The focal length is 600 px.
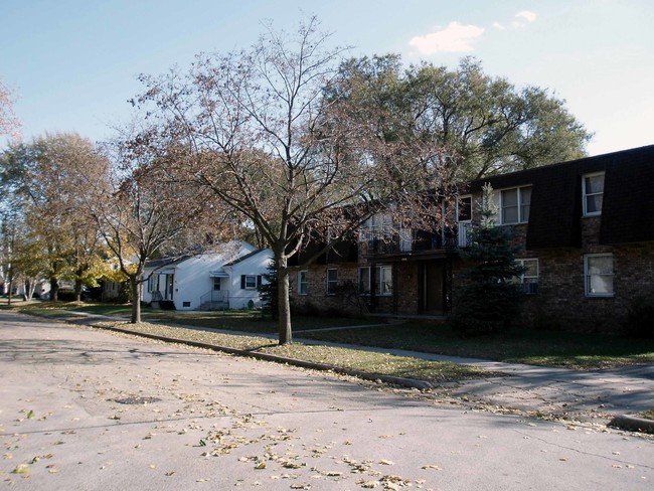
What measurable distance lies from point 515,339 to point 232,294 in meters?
29.7

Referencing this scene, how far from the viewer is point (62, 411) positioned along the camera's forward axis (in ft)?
28.0

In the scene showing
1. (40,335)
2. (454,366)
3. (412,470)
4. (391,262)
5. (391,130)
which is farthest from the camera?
(391,130)

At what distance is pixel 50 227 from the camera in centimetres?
3669

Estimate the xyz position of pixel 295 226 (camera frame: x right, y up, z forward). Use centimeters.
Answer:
(-97, 57, 1828)

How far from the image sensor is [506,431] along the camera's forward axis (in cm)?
801

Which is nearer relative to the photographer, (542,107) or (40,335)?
(40,335)

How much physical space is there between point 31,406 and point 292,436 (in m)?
4.22

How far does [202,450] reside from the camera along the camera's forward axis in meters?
6.51

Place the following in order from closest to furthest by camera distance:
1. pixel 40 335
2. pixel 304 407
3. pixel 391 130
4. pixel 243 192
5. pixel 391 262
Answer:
pixel 304 407 < pixel 243 192 < pixel 40 335 < pixel 391 262 < pixel 391 130

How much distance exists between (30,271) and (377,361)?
134 feet

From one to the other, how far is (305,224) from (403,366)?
6.33 meters

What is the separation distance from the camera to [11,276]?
5456 centimetres

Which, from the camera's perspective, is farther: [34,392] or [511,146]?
[511,146]

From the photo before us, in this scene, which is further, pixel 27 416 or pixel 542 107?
pixel 542 107

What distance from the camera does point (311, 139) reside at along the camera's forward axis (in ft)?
55.2

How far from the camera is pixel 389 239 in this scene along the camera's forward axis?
19.4 m

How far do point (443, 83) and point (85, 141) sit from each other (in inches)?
1061

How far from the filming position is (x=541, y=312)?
73.4 feet

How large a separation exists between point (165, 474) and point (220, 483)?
62cm

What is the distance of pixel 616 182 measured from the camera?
20234 mm

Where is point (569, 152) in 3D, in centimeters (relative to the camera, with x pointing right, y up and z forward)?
(1498, 574, 3669)

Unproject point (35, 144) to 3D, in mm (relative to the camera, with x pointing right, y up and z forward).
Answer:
(-24146, 8382, 49344)
